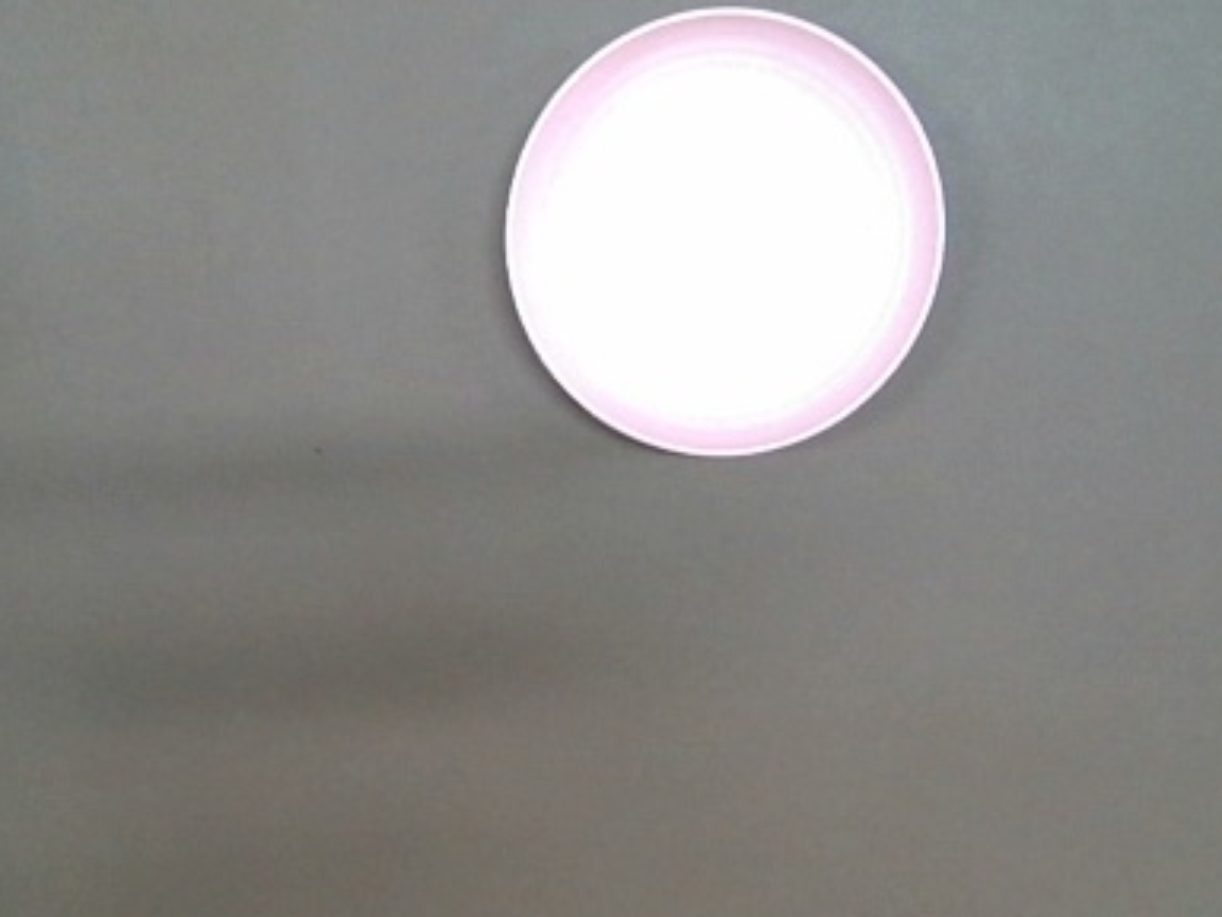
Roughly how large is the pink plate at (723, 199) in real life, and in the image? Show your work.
Physical size ≈ 19.6 cm
Edges: (725, 11), (725, 453)
Size in pixels = 453 - 11 = 442 px
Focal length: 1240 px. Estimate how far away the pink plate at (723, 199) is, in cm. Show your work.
Distance = focal length * physical size / size in pixels = 1240 * 19.6 / 442 = 55.0 cm
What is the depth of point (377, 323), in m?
0.591
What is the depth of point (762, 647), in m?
0.620
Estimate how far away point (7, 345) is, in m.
0.602
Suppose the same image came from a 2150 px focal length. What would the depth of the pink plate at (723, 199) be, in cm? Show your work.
Distance = focal length * physical size / size in pixels = 2150 * 19.6 / 442 = 95.3 cm
